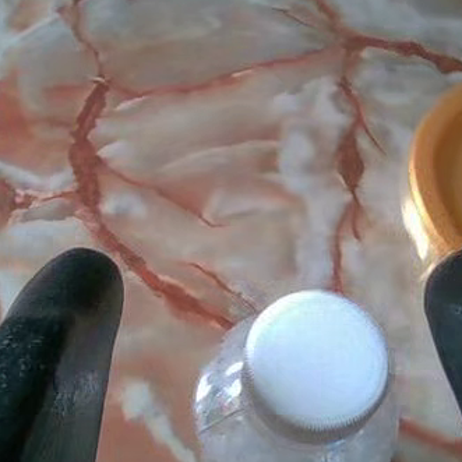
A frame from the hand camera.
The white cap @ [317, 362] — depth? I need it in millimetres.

That's 109 millimetres.

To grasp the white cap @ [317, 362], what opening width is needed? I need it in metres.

About 0.027 metres, judging by the image.

